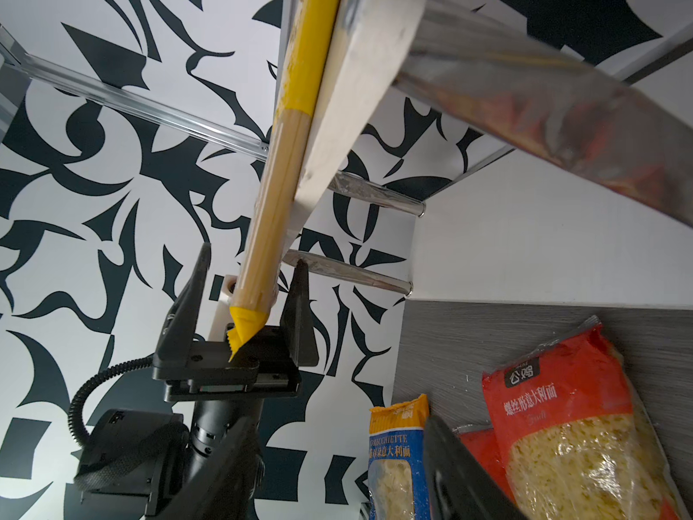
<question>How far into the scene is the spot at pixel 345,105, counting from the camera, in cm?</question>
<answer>Estimated at 9.8 cm.</answer>
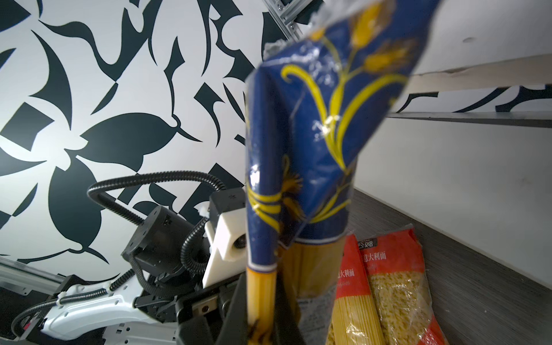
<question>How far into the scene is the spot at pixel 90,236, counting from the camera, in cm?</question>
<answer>Estimated at 58.2 cm.</answer>
